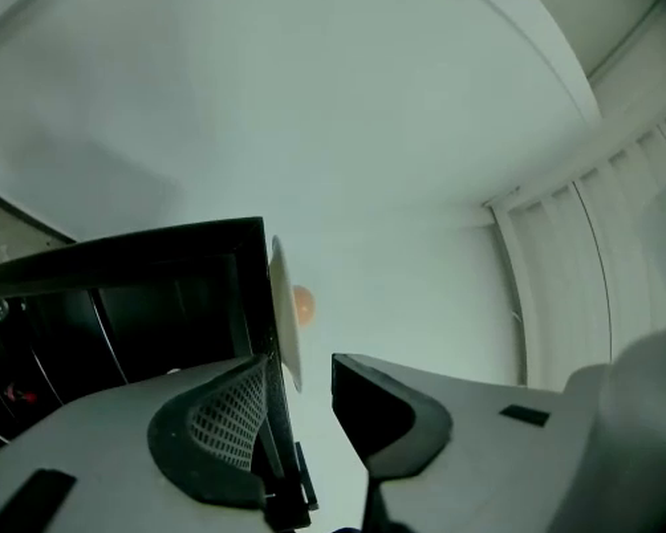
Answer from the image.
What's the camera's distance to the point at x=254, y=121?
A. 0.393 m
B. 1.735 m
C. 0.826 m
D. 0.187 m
A

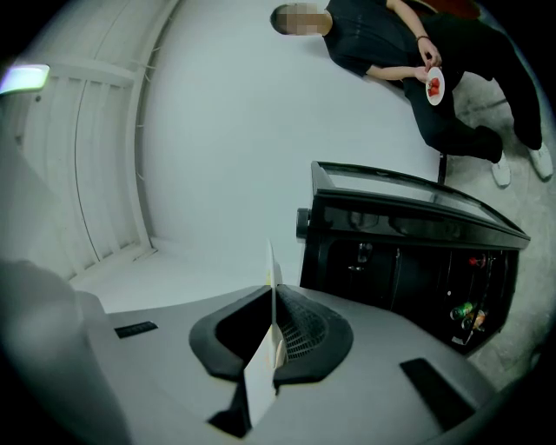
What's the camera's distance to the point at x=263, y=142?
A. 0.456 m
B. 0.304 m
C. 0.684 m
C

